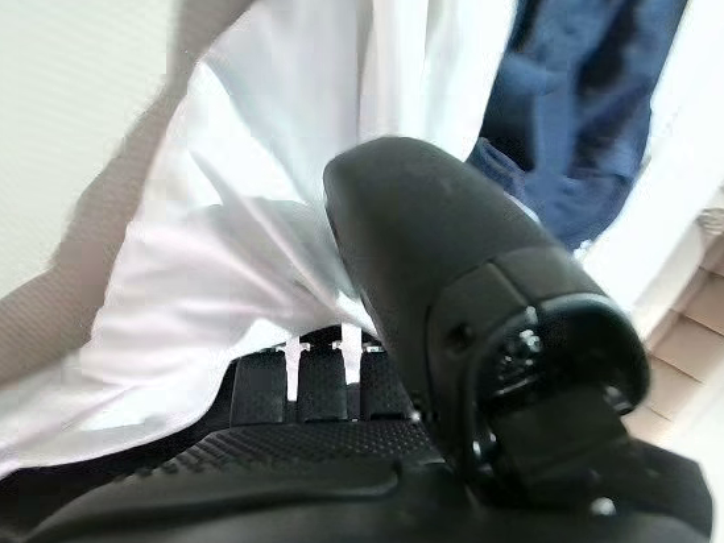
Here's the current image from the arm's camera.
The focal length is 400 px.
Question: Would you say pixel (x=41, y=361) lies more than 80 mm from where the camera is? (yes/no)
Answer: Yes.

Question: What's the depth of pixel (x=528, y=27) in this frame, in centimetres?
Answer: 20.4 cm.

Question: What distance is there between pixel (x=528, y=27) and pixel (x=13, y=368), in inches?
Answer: 11.5 in.

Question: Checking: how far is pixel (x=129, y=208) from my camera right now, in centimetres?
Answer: 17.1 cm.

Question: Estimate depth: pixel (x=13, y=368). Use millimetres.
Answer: 180 mm.

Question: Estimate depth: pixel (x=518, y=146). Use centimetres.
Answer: 21.9 cm.

